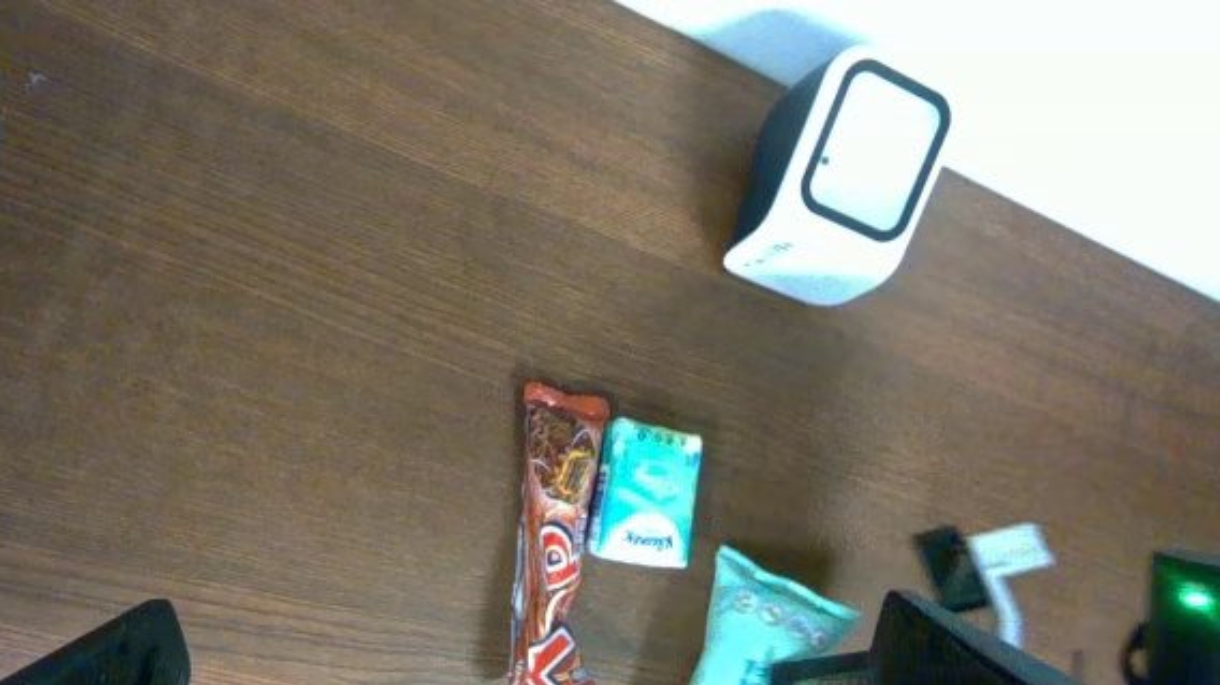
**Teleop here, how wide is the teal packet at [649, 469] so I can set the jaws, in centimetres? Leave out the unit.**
5.3

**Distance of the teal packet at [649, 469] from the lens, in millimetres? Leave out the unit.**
378

